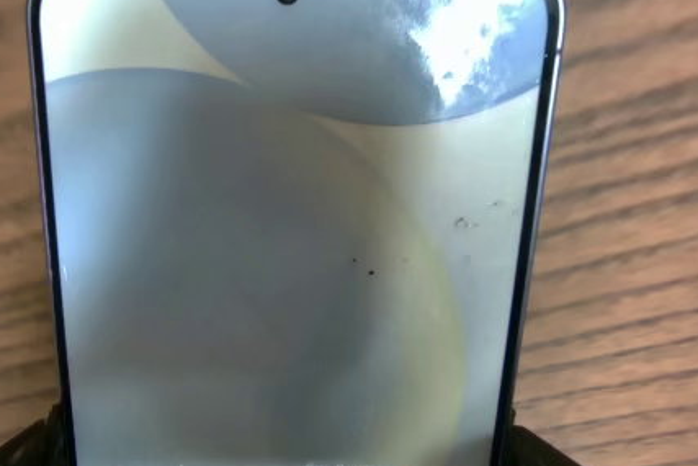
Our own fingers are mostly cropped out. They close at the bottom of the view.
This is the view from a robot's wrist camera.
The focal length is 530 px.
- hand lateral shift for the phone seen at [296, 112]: Right by 0.2 centimeters
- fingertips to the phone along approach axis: 0.6 centimeters
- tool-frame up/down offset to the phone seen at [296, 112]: Up by 5.8 centimeters
